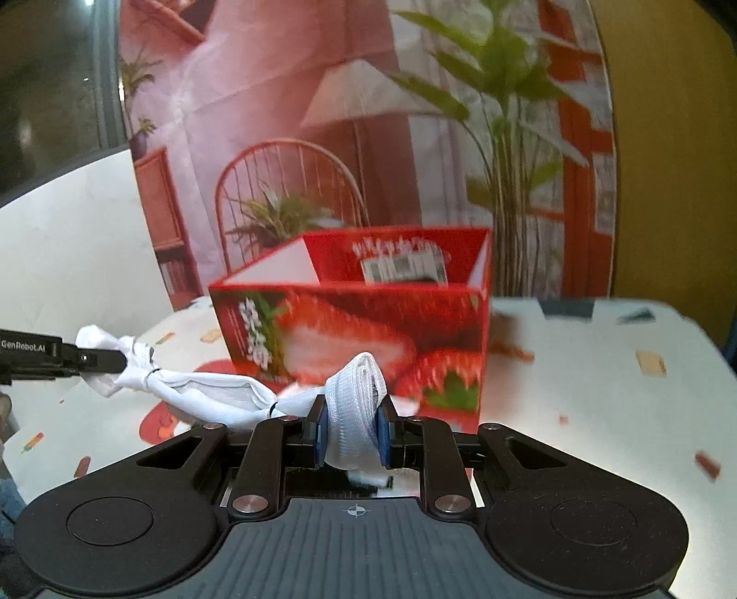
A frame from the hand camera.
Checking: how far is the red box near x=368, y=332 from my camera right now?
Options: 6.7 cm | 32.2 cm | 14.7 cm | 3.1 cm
32.2 cm

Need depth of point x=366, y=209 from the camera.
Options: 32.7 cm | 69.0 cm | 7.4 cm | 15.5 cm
69.0 cm

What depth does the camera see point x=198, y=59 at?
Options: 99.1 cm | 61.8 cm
61.8 cm

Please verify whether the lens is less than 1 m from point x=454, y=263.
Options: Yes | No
Yes

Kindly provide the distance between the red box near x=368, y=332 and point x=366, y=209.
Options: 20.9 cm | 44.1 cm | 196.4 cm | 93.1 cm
44.1 cm

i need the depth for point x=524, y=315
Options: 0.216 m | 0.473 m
0.473 m

